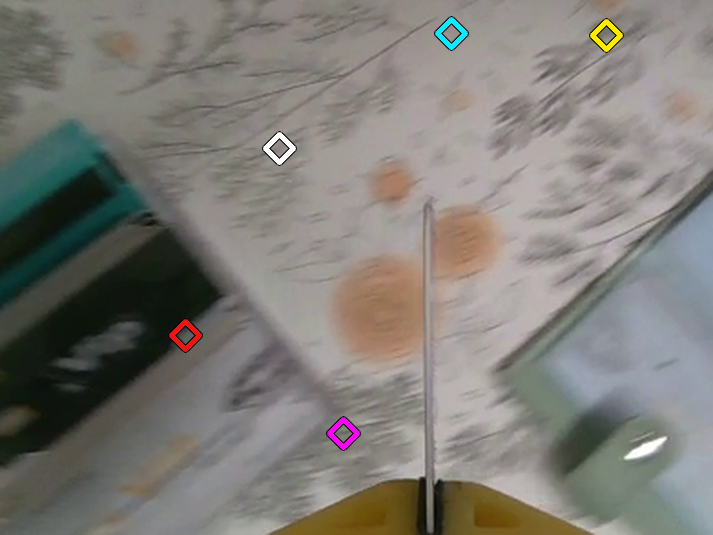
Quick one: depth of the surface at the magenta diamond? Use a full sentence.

Seen from the camera, the surface at the magenta diamond lies at a depth of 269 mm.

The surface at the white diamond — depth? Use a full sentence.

The depth of the surface at the white diamond is 300 mm.

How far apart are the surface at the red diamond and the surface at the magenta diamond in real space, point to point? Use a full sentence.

Going straight from the surface at the red diamond to the surface at the magenta diamond covers 75 mm.

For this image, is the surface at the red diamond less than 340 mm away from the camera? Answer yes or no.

yes

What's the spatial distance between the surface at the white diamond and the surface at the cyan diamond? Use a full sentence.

The surface at the white diamond and the surface at the cyan diamond sit about 94 mm from each other.

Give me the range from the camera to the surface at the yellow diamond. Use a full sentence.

The camera sees the surface at the yellow diamond at a depth of 316 mm.

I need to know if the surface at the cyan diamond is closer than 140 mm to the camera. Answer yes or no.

no

